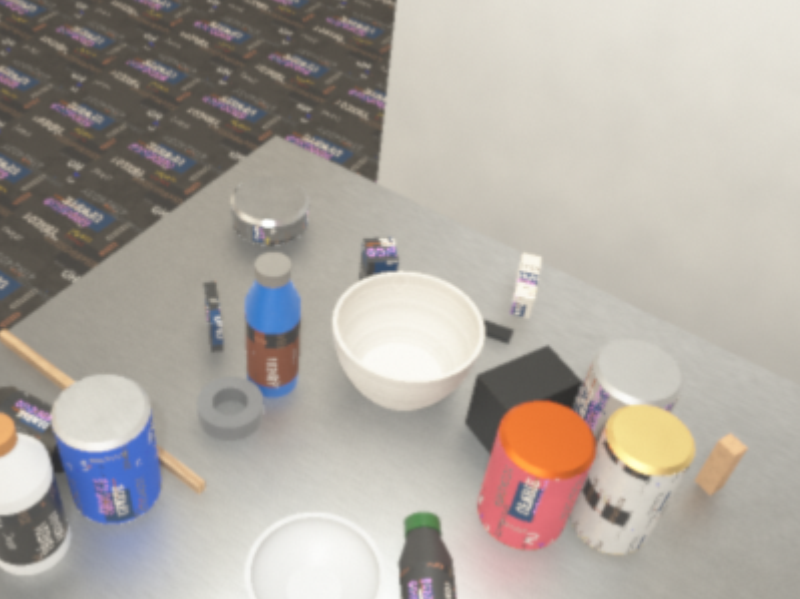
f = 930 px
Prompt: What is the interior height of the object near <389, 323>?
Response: 0.07 m

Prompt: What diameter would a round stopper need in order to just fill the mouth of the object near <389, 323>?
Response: 0.13 m

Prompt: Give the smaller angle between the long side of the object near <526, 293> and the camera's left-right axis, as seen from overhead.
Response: 78°

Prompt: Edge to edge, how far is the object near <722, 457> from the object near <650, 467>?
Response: 0.06 m

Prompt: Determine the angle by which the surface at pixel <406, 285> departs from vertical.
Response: 9°

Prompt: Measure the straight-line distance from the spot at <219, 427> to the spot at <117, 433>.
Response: 0.14 m

